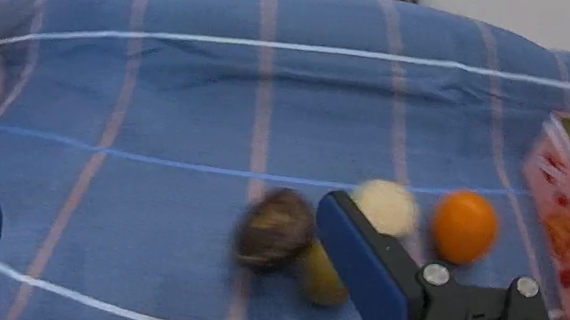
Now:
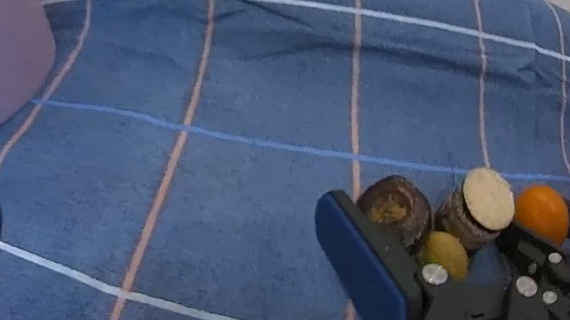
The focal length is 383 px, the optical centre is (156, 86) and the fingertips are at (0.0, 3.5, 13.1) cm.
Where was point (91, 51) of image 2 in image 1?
[32, 84]
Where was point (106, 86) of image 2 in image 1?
[40, 114]
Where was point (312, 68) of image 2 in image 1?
[223, 97]
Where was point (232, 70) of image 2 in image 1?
[149, 99]
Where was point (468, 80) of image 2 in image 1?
[383, 101]
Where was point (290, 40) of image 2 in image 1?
[205, 72]
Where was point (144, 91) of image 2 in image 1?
[70, 118]
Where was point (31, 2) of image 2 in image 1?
out of view
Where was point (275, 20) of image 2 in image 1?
[192, 55]
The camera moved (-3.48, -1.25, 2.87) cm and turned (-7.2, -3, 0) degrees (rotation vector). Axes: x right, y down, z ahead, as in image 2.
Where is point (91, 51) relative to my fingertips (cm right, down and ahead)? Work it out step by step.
In image 1: (32, 84)
Lens distortion: too large to triangulate
Estimated depth ≈ 25.2 cm
Right of the camera = (x - centre x) · depth / focal length = (91 - 156) · 25.2 / 383 = -4.3 cm
Down from the camera = (y - centre y) · depth / focal length = (51 - 86) · 25.2 / 383 = -2.3 cm
From the fingertips = (right, down, depth) - fingertips = (-4.3, -2.3, 25.2) - (0.0, 3.5, 13.1) = (-4.3, -5.8, 12.1) cm
Is that point where the fingertips would close? no
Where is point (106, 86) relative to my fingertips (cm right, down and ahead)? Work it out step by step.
In image 1: (40, 114)
Lens distortion: too large to triangulate
Estimated depth ≈ 22.6 cm
Right of the camera = (x - centre x) · depth / focal length = (106 - 156) · 22.6 / 383 = -3.0 cm
Down from the camera = (y - centre y) · depth / focal length = (86 - 86) · 22.6 / 383 = 0.0 cm
From the fingertips = (right, down, depth) - fingertips = (-3.0, 0.0, 22.6) - (0.0, 3.5, 13.1) = (-3.0, -3.5, 9.5) cm
Is that point where the fingertips would close? no
